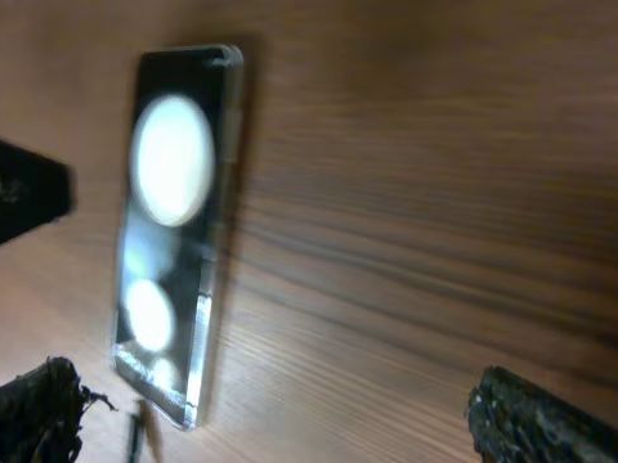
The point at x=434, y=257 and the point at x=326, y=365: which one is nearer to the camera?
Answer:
The point at x=434, y=257
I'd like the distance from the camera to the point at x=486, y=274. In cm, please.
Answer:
Around 11.3cm
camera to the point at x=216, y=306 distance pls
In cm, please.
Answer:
Around 17.5cm
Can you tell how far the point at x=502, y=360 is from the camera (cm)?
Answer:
Around 11.1cm
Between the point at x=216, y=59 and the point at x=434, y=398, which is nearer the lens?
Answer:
The point at x=434, y=398
